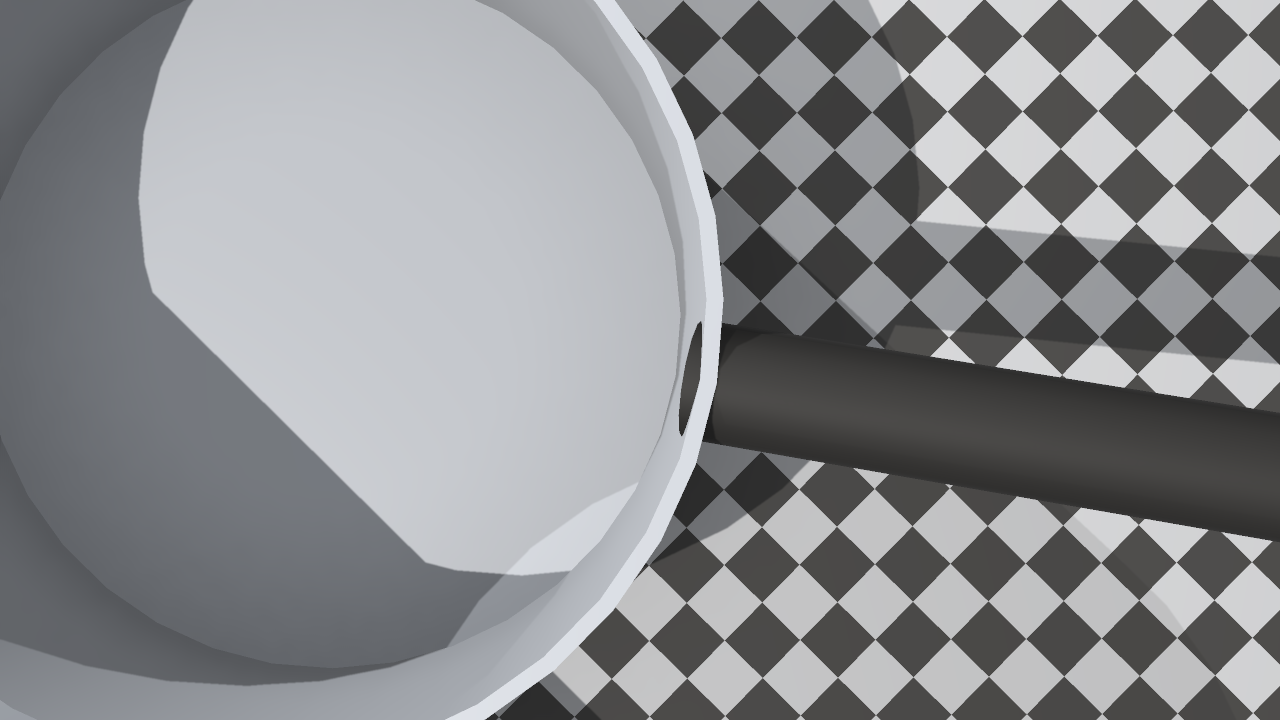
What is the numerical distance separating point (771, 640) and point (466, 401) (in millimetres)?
89

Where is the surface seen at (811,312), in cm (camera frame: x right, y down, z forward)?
(3.9, -1.1, 41.4)

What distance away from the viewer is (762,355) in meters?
0.319

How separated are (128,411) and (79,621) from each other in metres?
0.053

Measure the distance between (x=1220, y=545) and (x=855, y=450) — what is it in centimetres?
13.8

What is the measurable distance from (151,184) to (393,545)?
0.099 meters

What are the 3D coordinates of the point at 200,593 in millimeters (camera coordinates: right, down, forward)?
(-100, 53, 409)

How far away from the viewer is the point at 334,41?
0.410 metres

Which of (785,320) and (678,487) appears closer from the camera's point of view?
(678,487)

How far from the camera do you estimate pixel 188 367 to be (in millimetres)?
410

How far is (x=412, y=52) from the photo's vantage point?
0.410 m

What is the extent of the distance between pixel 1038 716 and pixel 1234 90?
0.493ft

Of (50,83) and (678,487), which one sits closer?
(678,487)

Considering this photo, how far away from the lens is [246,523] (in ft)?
1.344

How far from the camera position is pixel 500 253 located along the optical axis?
1.344ft

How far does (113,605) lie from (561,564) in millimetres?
100

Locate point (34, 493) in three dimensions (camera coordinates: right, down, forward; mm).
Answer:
(-137, 30, 410)

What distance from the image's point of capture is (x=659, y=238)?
41.0cm

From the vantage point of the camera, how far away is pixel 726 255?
1.358 feet

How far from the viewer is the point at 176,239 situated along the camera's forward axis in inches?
16.13

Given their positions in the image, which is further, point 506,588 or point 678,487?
point 506,588
